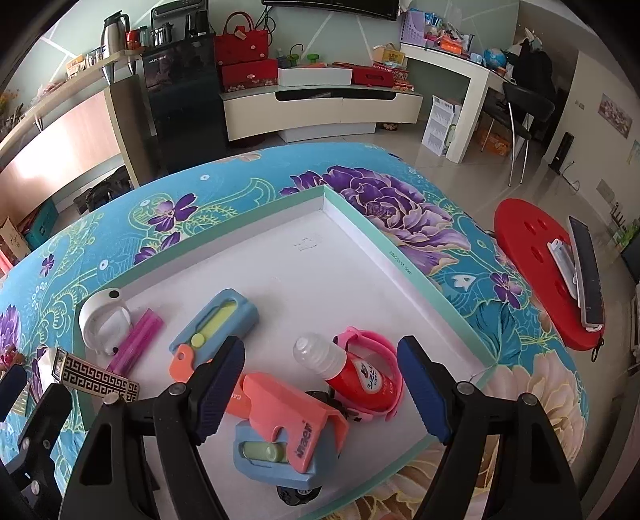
I'd like the distance from the camera to the tray located at x=412, y=276. (Unit: millimetres) 190 mm, roughly.
What is the depth value of the point at x=310, y=130? (Unit: millimetres) Close to 1266 mm.
For this photo, is the point at x=149, y=453 or the point at x=502, y=225 closer to the camera? The closer one is the point at x=149, y=453.
Which one is closer up, the point at x=392, y=317 or the point at x=147, y=239? The point at x=392, y=317, by the look of it.
For this image, determine the depth of the point at x=467, y=367. (Unit: millimetres) Around 161 mm.
What is the depth value of the point at x=467, y=371? (Unit: millimetres) The point at x=467, y=371 sits about 160 mm away.
So how far is the point at x=149, y=453 from the point at x=467, y=371? (Unit: millimetres) ~256 mm
